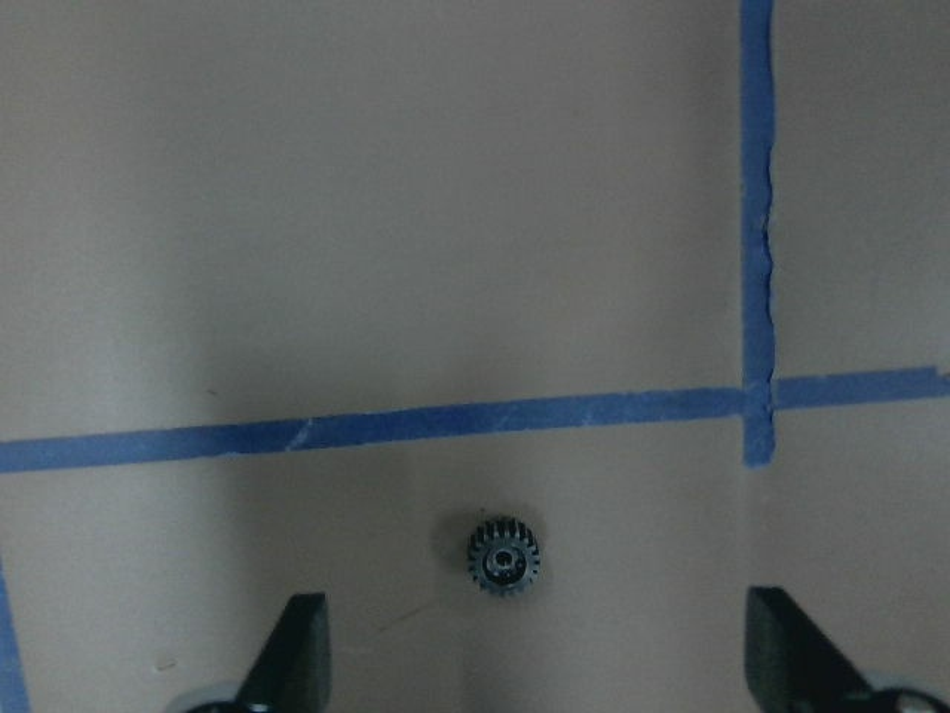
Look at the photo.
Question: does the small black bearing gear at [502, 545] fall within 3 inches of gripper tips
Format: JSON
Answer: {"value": true}

